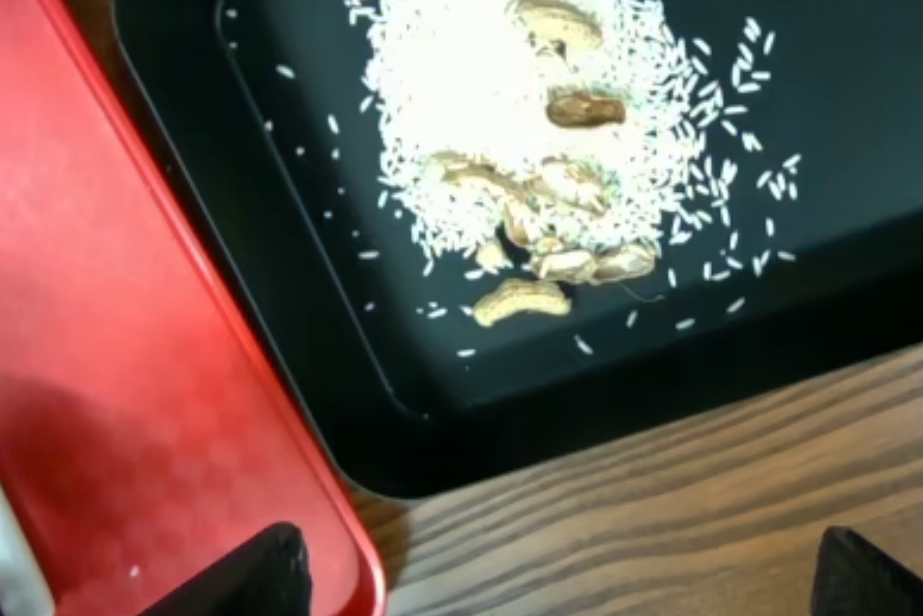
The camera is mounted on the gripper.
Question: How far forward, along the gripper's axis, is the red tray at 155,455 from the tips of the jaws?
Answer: 0.17 m more.

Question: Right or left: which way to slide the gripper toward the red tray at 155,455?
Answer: The red tray at 155,455? left.

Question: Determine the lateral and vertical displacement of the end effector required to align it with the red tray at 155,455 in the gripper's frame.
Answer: Move the gripper 0.16 m left and 0.12 m down.

